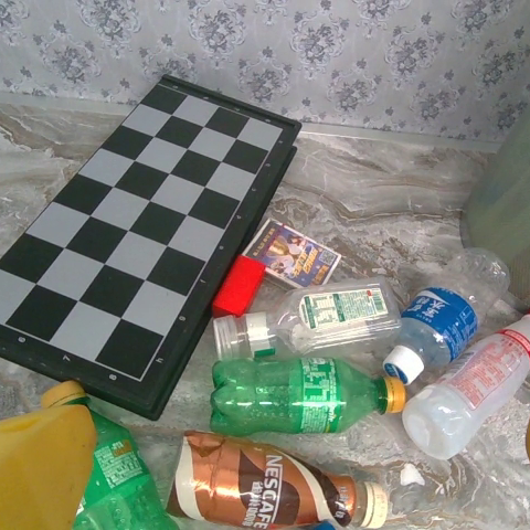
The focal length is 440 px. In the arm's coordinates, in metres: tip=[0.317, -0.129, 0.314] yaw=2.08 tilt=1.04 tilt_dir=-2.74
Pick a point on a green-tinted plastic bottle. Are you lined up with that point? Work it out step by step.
Green-tinted plastic bottle: pixel (297, 393)
Where the gripper would land if lowered vertically: (242, 511)
Error right in the image ≈ 0.035 m
Error up in the image ≈ 0.080 m
Image right, in the arm's axes = (cos(yaw), sin(yaw)) = (cos(2.08), sin(2.08)) = (-0.487, 0.873)
Image up, in the arm's axes = (-sin(yaw), cos(yaw)) = (-0.873, -0.487)
Move = error right × image right + error up × image up = 0.035 × (-0.487, 0.873) + 0.080 × (-0.873, -0.487) = (-0.087, -0.008) m
Target = tip + move = (0.317, -0.129) + (-0.087, -0.008) = (0.230, -0.137) m
Length of the move = √((-0.087)² + (-0.008)²) = 0.087 m
Lined up (within 0.02 m)? 0.087 ≥ 0.02, so no
